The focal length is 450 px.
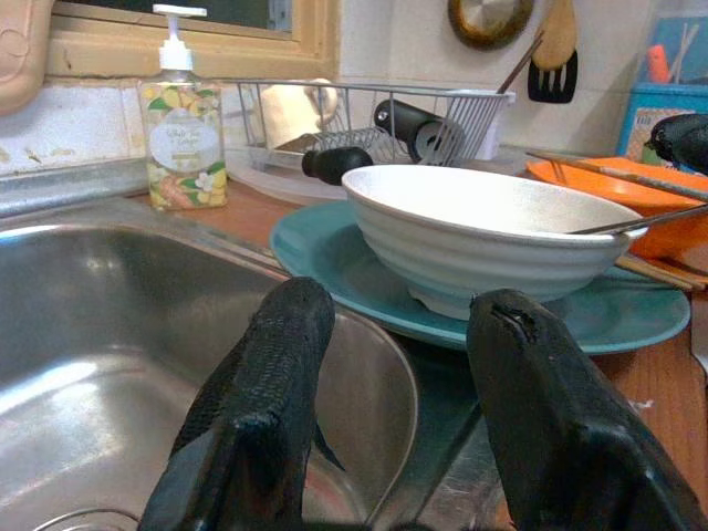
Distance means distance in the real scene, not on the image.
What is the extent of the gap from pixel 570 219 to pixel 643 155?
41.4 centimetres

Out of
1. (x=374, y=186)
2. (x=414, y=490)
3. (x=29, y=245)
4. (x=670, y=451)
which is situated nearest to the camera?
(x=414, y=490)

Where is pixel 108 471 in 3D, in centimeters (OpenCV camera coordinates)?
(-19.0, 15.5, 33.4)

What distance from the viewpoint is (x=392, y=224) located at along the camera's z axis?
200 millimetres

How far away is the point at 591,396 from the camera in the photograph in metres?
0.063

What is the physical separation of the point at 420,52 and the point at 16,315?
75.4 centimetres

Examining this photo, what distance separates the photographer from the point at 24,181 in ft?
1.340

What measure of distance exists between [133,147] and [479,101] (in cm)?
44.0

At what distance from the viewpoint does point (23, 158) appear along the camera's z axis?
1.370ft

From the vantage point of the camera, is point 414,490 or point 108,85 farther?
point 108,85

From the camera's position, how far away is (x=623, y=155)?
23.53 inches

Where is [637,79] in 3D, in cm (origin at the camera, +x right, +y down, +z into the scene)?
(37.4, -25.2, 59.0)

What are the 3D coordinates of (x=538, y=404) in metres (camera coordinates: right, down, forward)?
(0.027, 0.021, 0.067)

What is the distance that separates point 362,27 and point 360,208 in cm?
67.7

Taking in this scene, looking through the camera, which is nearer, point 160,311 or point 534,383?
point 534,383

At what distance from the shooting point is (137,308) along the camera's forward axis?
1.288 ft

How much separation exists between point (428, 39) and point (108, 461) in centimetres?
80.4

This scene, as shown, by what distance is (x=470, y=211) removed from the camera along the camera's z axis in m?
0.314

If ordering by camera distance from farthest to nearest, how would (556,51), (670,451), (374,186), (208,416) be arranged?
(556,51)
(374,186)
(670,451)
(208,416)

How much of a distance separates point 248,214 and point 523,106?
558mm

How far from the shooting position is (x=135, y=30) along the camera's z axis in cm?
50.9

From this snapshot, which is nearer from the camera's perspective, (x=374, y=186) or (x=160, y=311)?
(x=374, y=186)

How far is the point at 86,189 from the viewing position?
0.435 metres
